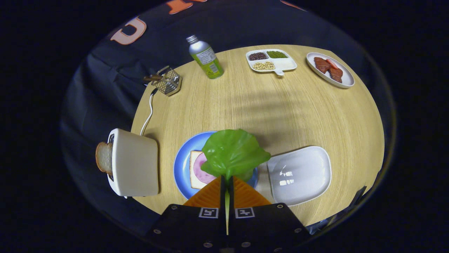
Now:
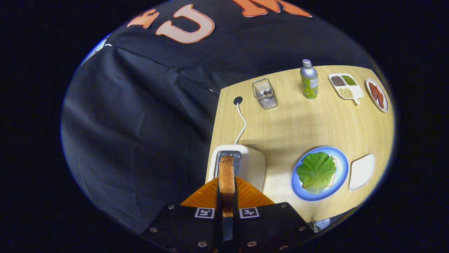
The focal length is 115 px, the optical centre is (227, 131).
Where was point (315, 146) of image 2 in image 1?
[204, 131]
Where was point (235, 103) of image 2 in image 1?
[151, 94]
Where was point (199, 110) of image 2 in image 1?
[134, 104]
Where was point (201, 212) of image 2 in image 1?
on the gripper
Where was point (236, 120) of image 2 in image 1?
[147, 110]
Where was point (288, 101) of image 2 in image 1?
[190, 85]
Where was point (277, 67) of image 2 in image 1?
hidden
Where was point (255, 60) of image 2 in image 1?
[179, 51]
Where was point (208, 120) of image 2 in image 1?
hidden
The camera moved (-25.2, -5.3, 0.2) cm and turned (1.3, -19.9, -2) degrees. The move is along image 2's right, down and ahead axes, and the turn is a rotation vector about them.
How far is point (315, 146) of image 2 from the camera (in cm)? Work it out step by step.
In image 1: (204, 131)
Lens distortion: too large to triangulate
Depth: about 31.1 cm
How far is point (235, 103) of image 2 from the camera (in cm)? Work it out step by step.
In image 1: (151, 94)
Lens distortion: too large to triangulate
Depth: about 61.1 cm
